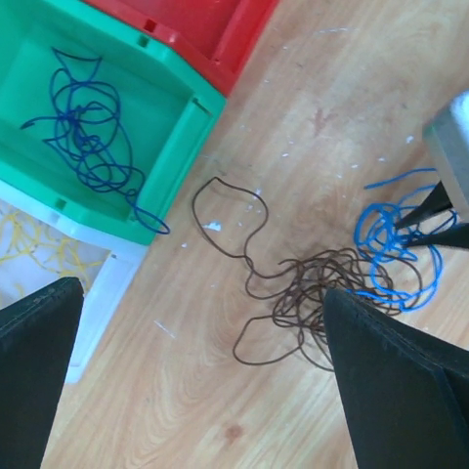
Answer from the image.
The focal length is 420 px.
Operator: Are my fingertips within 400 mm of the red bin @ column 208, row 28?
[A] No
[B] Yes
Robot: [B]
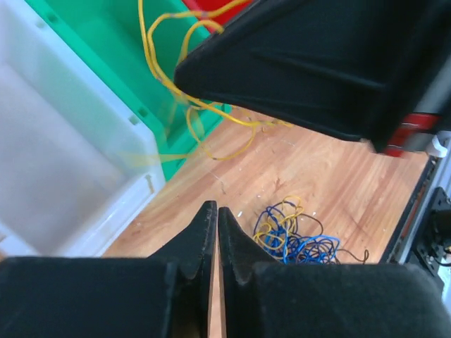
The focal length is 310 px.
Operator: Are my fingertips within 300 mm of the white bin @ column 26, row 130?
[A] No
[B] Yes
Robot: [B]
